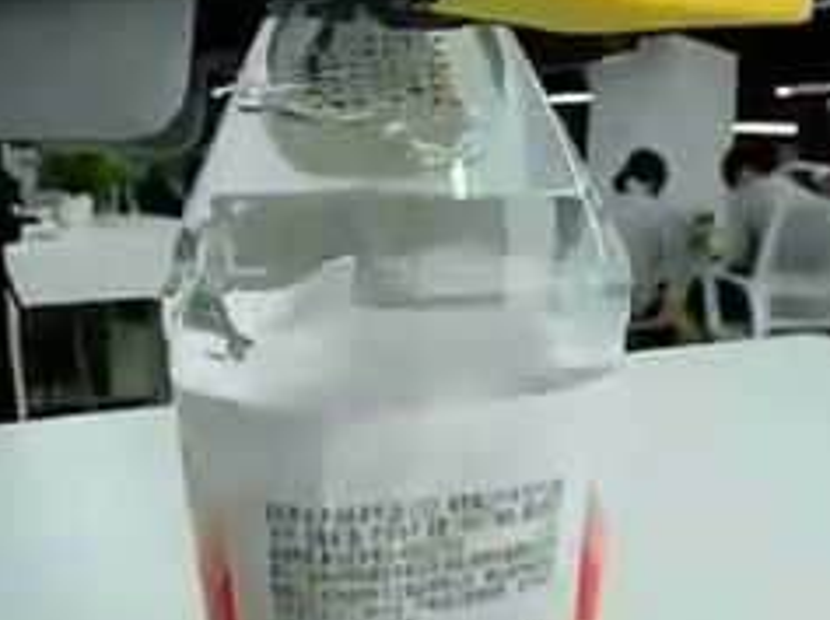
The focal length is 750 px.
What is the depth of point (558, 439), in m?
0.076
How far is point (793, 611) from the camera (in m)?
0.236
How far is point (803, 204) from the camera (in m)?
2.469
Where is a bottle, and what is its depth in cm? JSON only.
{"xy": [397, 288], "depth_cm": 7.3}
